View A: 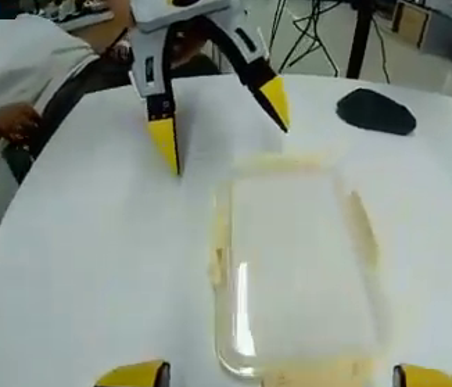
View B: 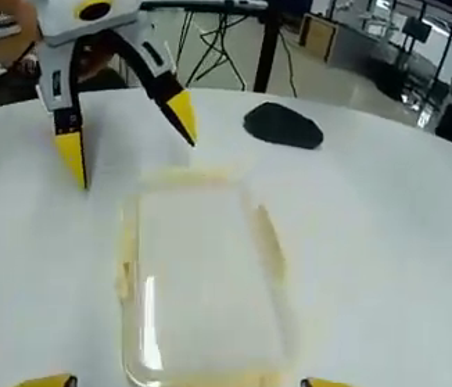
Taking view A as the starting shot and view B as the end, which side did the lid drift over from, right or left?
right
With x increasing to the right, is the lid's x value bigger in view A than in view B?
yes
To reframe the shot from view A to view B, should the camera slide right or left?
right
